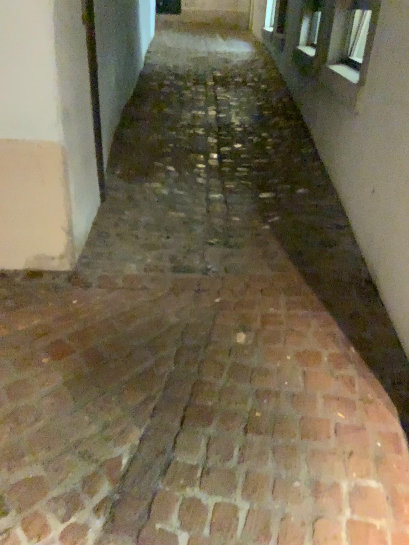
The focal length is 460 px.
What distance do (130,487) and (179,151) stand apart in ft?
8.66

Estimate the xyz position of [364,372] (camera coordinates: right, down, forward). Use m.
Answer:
(0.58, 0.38, 1.64)

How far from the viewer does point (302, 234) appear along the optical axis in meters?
2.48

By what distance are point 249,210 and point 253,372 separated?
50.5 inches

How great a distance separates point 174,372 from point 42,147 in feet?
3.29

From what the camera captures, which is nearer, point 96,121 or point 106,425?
point 106,425

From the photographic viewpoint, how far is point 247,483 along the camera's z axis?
1.28m

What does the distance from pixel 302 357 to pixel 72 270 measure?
108 cm

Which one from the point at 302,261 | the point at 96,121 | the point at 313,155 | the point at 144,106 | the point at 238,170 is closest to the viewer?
the point at 302,261

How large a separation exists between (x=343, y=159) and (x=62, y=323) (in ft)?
6.22

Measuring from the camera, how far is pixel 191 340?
5.82 ft

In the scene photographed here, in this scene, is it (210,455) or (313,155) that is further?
(313,155)

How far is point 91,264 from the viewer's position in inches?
83.5

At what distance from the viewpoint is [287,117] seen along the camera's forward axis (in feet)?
14.1

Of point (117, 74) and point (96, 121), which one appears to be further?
point (117, 74)

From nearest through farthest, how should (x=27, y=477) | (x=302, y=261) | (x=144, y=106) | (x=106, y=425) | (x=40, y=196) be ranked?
(x=27, y=477) → (x=106, y=425) → (x=40, y=196) → (x=302, y=261) → (x=144, y=106)

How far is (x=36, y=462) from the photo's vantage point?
1.30m

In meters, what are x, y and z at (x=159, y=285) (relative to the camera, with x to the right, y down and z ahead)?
(-0.20, 0.08, 2.05)

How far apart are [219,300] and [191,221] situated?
2.32 ft

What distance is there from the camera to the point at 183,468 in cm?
132

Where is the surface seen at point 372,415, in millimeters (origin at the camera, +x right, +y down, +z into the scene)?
(550, 483, 1481)

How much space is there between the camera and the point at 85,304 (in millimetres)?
1874

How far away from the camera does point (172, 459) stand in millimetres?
1339
